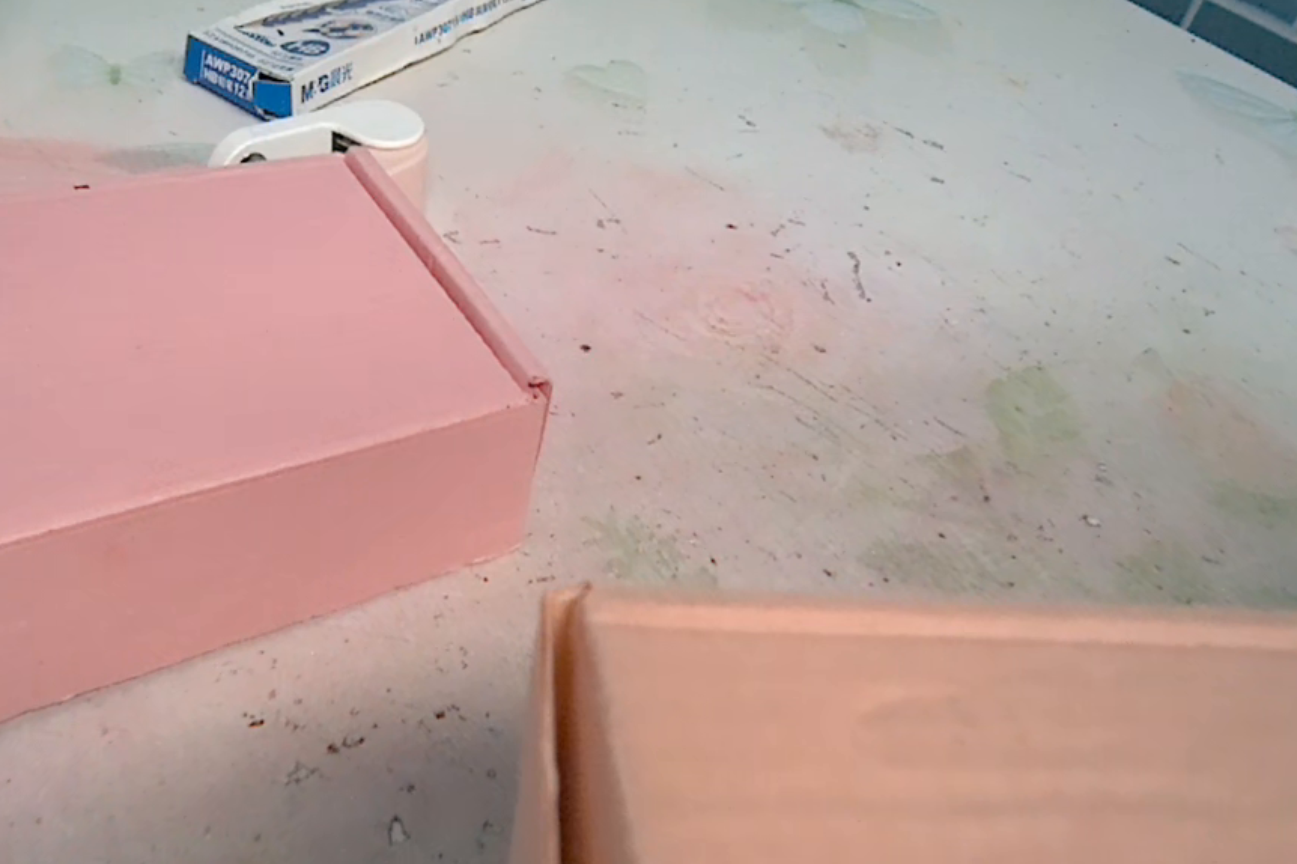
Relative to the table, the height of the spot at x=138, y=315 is 43 mm.
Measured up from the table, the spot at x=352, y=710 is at 0 mm.
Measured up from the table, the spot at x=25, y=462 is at 43 mm.
